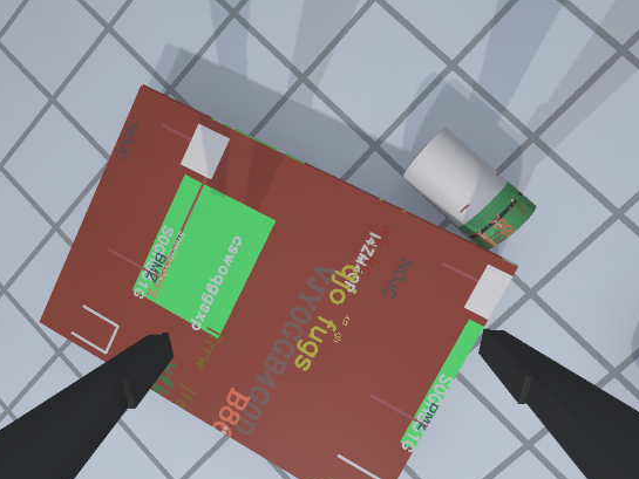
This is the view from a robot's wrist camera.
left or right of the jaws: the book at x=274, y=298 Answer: left
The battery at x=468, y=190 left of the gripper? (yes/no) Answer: no
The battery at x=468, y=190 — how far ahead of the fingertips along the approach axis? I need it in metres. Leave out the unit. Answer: 0.042
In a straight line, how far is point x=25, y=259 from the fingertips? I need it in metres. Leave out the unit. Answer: 0.196
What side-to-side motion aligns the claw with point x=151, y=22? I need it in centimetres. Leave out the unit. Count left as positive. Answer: 9.4
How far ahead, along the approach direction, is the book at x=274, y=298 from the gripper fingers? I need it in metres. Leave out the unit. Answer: 0.040
